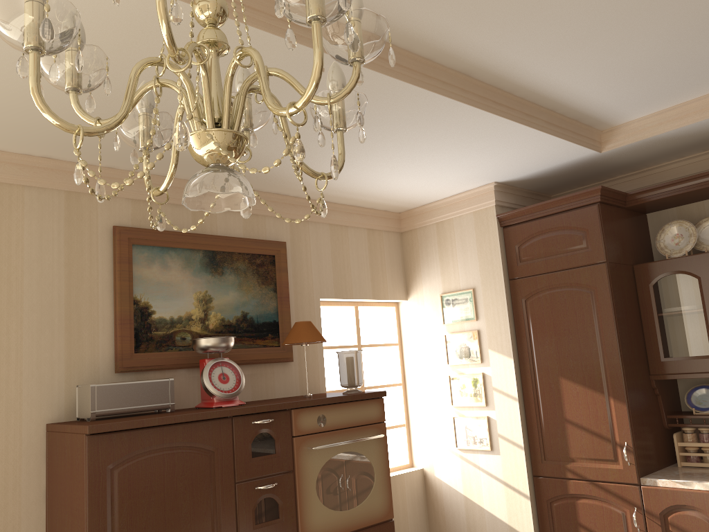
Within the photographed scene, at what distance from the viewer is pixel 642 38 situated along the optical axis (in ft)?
7.52

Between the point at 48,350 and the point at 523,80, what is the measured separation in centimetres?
231

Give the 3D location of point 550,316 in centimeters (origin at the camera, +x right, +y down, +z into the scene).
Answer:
(109, 28, 342)

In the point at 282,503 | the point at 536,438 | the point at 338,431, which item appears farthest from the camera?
the point at 536,438

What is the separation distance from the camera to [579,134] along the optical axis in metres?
3.11

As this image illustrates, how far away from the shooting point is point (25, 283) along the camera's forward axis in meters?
2.62

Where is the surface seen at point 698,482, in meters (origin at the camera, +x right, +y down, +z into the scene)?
(1.58, 1.00, 2.83)

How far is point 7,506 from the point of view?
7.97ft

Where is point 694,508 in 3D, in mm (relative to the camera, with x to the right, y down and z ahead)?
(1563, 1114, 2826)

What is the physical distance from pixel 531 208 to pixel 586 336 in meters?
0.77

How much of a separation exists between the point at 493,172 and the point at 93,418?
7.81ft

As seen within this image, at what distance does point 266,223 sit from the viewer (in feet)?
11.5

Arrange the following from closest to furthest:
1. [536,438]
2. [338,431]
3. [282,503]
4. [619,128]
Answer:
[282,503] < [338,431] < [619,128] < [536,438]

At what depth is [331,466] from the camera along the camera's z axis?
2.92 metres

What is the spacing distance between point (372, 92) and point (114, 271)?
4.80 ft

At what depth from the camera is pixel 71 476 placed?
2.30 m

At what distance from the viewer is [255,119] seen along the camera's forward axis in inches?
41.5

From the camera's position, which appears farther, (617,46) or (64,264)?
(64,264)

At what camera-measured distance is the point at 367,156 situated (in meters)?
3.04

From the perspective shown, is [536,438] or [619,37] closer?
[619,37]

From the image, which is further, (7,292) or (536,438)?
(536,438)

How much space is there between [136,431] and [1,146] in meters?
1.32

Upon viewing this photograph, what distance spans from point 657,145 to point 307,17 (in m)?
3.04
